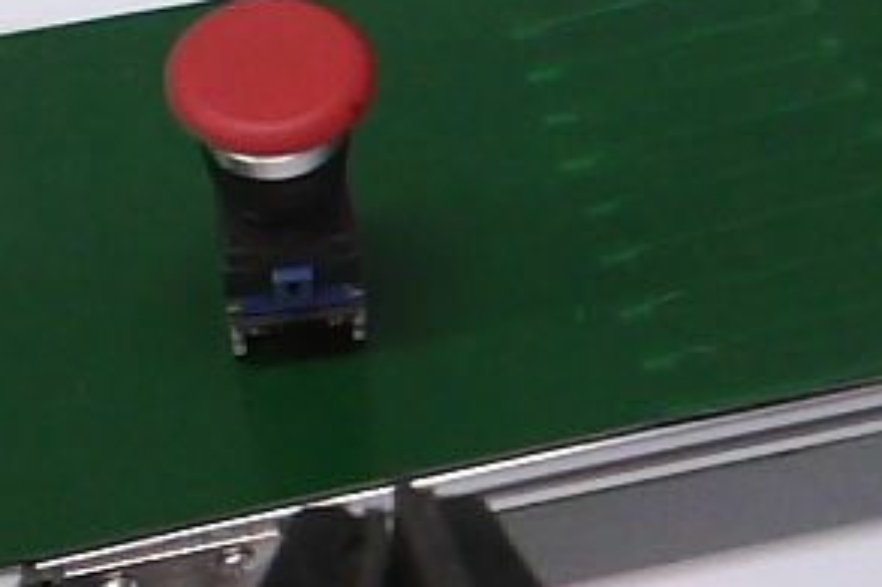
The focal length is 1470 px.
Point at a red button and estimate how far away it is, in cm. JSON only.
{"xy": [269, 73], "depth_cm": 26.8}
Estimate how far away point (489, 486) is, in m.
0.31
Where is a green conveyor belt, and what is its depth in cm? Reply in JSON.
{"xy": [684, 170], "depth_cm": 35.3}
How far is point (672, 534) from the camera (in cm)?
35.7
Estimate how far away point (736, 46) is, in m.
0.38
